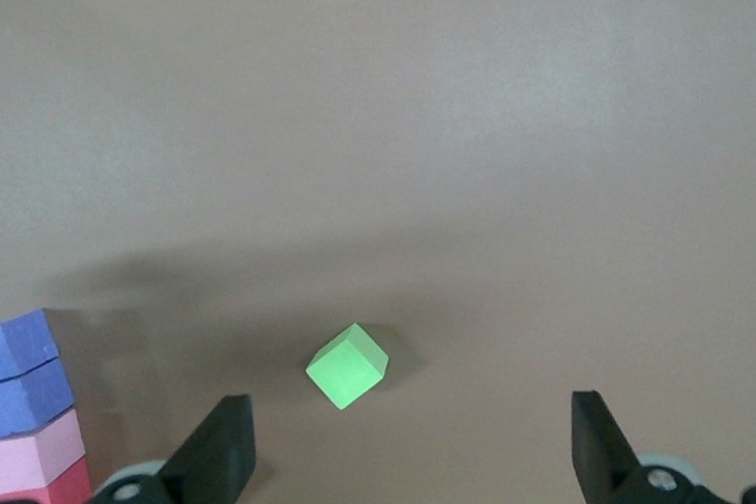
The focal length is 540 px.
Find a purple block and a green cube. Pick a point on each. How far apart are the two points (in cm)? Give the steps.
Purple block: pixel (25, 337), depth ≈ 60.1 cm
Green cube: pixel (350, 365), depth ≈ 57.8 cm
Gap across the image ≈ 37.0 cm
Depth gap = 60.1 - 57.8 = 2.3 cm
Total distance = √(gap across the image² + depth gap²) = √(37.0² + 2.3²) = 37.1 cm
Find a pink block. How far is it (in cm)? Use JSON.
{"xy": [35, 458], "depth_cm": 58.5}
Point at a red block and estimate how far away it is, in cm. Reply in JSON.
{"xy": [70, 490], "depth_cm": 62.1}
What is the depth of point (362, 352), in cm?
58.2
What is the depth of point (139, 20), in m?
0.602
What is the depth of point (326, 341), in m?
0.638
